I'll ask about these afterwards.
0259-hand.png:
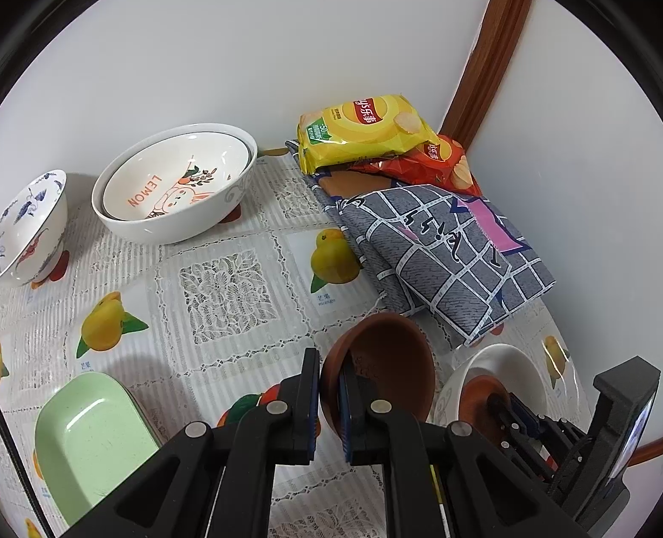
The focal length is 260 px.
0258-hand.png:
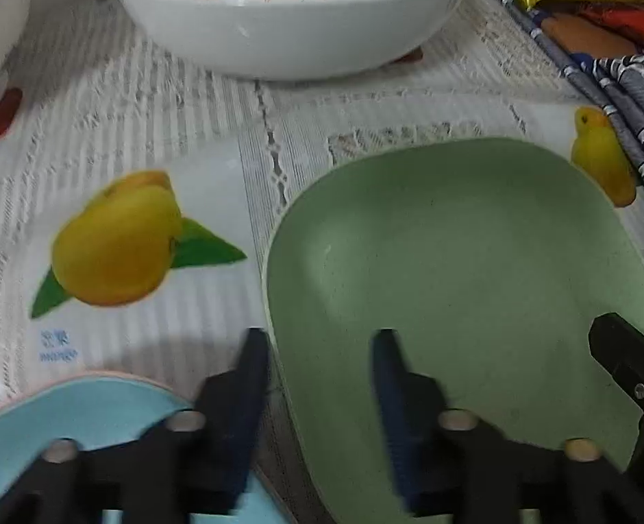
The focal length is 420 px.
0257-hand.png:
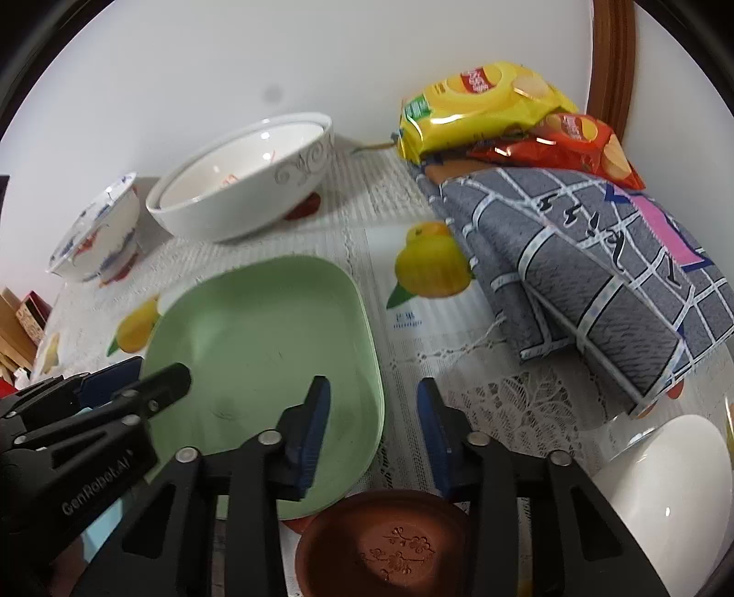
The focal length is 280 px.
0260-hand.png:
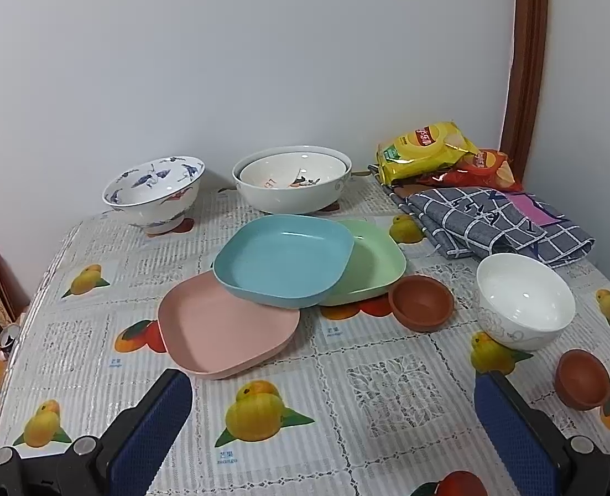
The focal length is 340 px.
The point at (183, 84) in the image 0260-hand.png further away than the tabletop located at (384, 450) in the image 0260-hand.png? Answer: yes
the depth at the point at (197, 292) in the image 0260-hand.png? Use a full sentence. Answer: The distance between the lens and the point at (197, 292) in the image 0260-hand.png is 38.3 cm.
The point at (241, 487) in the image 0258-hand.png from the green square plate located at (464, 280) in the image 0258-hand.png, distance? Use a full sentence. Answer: As the crow flies, the point at (241, 487) in the image 0258-hand.png to the green square plate located at (464, 280) in the image 0258-hand.png is 11.3 cm.
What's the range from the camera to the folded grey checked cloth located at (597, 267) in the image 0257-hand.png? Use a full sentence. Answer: The folded grey checked cloth located at (597, 267) in the image 0257-hand.png is at a depth of 9.4 cm.
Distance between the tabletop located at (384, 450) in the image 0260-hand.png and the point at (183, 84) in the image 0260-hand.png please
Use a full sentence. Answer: The estimated distance from the point at (183, 84) in the image 0260-hand.png to the tabletop located at (384, 450) in the image 0260-hand.png is 61.5 cm.
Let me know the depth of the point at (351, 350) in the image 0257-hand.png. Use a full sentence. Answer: The distance from the camera to the point at (351, 350) in the image 0257-hand.png is 15.2 cm.
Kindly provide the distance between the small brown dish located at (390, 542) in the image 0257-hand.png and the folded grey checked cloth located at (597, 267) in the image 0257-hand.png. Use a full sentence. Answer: In the real scene, the small brown dish located at (390, 542) in the image 0257-hand.png and the folded grey checked cloth located at (597, 267) in the image 0257-hand.png are separated by 14.7 cm, point to point.
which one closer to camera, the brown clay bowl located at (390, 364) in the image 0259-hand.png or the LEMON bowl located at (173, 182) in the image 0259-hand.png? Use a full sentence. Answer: Between the brown clay bowl located at (390, 364) in the image 0259-hand.png and the LEMON bowl located at (173, 182) in the image 0259-hand.png, the one closer to the camera is the brown clay bowl.
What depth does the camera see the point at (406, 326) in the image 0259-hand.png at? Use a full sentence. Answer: The point at (406, 326) in the image 0259-hand.png appears at a camera distance of 12.8 cm.
